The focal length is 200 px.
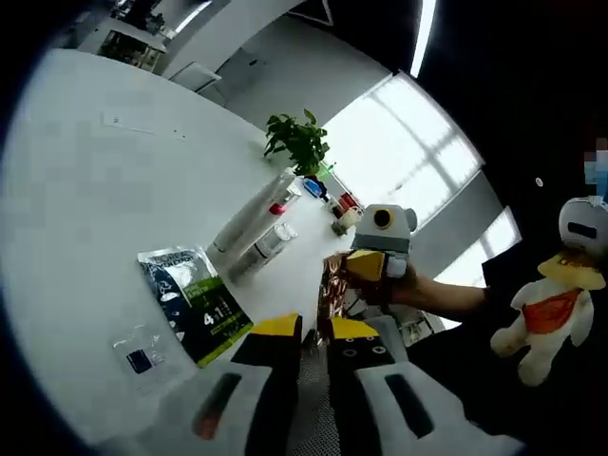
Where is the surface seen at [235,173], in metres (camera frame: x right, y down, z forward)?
(-0.230, -0.169, 0.585)

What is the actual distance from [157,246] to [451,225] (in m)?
2.813

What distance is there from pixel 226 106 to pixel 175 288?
3311 millimetres

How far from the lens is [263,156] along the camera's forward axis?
3.315 ft

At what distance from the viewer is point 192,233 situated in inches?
11.76

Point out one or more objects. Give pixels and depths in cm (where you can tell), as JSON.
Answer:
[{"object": "shiny brown foil sachet", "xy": [332, 285], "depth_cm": 14.0}, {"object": "potted plant", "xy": [299, 142], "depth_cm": 91.3}, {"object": "plush toy", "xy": [551, 314]}, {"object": "dark square", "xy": [142, 356]}, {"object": "white table", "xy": [85, 190]}, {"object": "black-and-green sachet pack", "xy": [195, 304], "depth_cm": 21.7}]

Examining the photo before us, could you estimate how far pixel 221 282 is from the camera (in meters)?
0.280

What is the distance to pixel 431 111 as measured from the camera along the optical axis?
1981 millimetres

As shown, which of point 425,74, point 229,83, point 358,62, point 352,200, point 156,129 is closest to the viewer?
point 156,129

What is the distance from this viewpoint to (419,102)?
6.593 feet

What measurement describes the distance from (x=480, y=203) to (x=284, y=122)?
2.670 meters

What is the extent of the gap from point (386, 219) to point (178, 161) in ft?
1.465

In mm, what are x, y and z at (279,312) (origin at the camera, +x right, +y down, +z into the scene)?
(-53, 157, 346)

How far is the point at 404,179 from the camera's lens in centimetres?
227.0

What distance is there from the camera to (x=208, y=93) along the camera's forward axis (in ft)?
8.545

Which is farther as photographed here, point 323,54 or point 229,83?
point 229,83

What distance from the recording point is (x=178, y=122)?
47.7cm

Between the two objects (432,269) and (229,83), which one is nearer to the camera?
(432,269)
